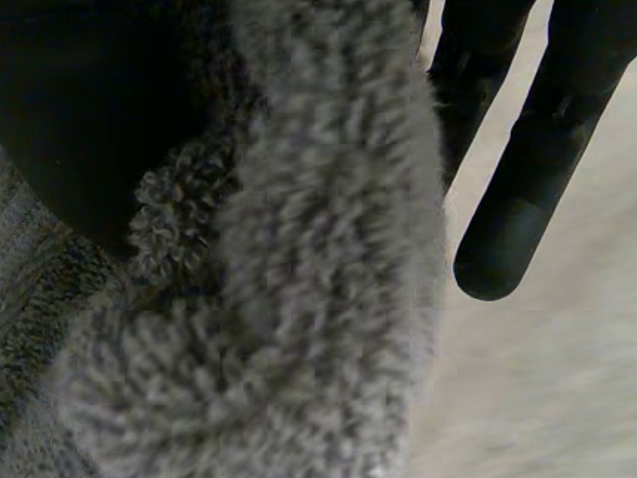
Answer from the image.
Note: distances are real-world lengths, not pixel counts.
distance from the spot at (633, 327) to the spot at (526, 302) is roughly 10 centimeters
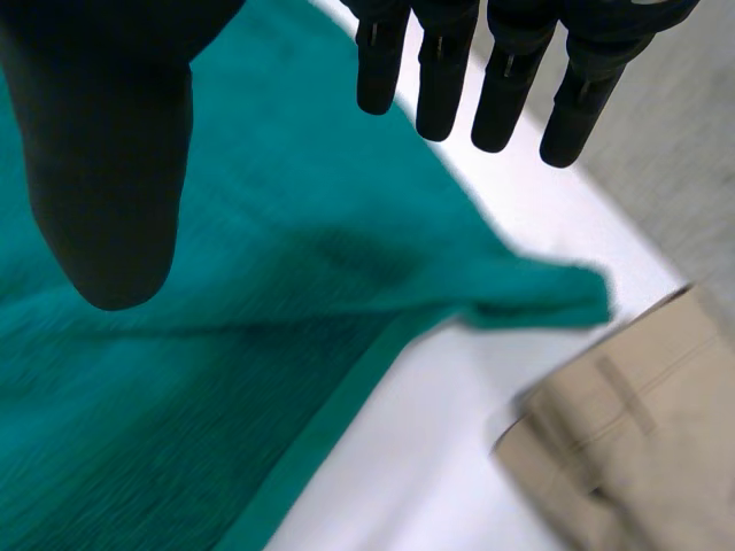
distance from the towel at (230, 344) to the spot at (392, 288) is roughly 11 centimeters
